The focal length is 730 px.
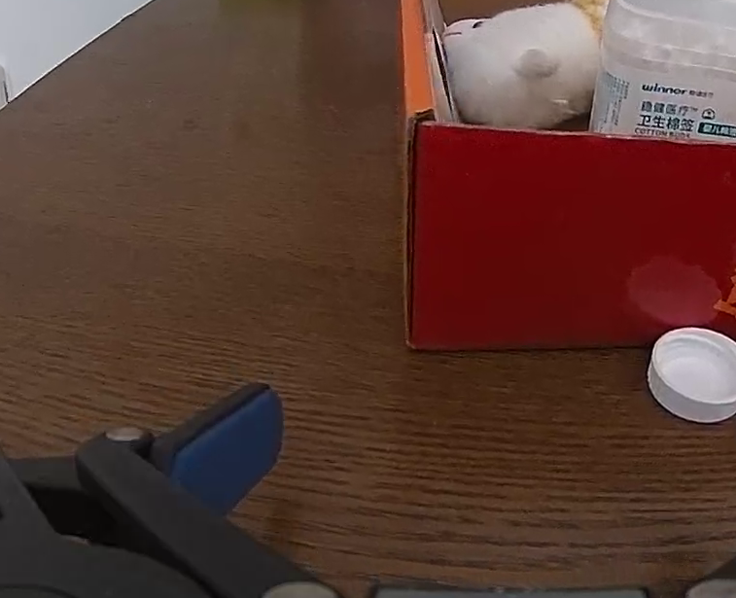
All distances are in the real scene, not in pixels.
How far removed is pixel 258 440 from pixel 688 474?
0.356 feet

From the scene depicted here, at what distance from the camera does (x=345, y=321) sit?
218 mm

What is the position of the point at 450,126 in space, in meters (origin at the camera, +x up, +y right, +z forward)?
(0.038, 0.018, 0.157)

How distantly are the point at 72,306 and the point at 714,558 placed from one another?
0.198 meters

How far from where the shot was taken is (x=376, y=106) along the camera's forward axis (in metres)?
0.332

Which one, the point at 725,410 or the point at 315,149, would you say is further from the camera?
the point at 315,149

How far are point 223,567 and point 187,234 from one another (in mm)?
193

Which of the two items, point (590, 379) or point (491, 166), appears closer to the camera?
point (491, 166)

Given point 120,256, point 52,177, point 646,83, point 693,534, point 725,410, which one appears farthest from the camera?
point 52,177

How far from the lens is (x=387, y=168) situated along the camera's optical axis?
0.939 feet

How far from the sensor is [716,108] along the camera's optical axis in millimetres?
207

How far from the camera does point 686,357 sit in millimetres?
186

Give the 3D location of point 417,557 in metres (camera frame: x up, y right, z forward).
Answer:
(-0.058, 0.009, 0.156)

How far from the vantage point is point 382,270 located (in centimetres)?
23.6

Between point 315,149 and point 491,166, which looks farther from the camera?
point 315,149

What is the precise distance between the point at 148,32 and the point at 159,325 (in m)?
0.270

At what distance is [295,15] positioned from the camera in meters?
0.440

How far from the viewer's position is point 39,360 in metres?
0.204

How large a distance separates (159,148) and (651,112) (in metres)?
0.202

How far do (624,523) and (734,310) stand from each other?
74 mm

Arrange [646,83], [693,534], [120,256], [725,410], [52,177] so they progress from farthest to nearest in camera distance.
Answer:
[52,177] > [120,256] > [646,83] > [725,410] > [693,534]

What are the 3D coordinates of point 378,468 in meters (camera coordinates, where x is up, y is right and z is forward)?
(-0.042, 0.002, 0.176)

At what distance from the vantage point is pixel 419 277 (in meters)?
0.185
